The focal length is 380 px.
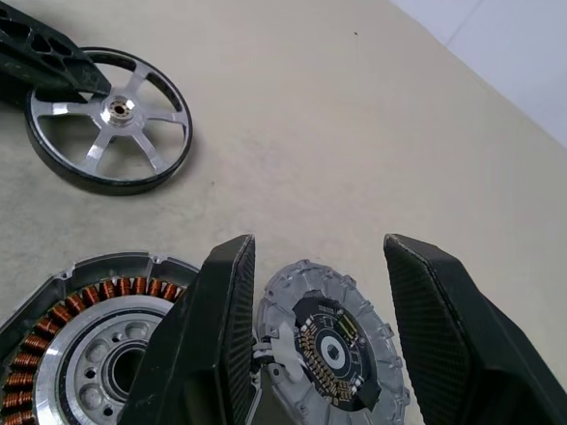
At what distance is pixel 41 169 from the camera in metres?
0.173

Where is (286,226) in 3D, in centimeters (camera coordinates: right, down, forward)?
(0.2, 0.8, 22.3)

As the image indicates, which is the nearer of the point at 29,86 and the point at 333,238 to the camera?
the point at 29,86

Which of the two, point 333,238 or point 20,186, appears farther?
point 333,238

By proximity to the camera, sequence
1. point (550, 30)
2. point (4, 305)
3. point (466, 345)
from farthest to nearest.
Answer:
1. point (550, 30)
2. point (4, 305)
3. point (466, 345)

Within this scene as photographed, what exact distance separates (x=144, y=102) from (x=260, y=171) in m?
0.079

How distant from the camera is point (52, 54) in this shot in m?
0.165

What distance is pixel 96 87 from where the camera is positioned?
0.591 feet

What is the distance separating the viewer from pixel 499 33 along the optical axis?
1.789 ft

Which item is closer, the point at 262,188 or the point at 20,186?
the point at 20,186

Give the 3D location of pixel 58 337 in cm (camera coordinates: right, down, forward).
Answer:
(-7.4, 4.1, 12.2)

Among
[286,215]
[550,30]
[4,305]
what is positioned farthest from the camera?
[550,30]

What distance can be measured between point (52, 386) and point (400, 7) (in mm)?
671

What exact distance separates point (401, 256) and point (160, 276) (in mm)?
96

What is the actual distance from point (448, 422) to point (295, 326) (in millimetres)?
91

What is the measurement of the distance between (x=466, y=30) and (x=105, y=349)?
63.6cm

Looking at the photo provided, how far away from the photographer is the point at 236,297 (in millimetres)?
73

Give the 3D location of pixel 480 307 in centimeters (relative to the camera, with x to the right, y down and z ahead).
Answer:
(3.5, 1.7, 6.7)

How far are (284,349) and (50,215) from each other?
117 millimetres

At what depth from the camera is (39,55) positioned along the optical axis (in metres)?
0.160

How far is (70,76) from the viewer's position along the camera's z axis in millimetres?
170

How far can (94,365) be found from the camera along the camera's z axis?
0.123 m

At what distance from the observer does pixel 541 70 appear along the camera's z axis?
541mm
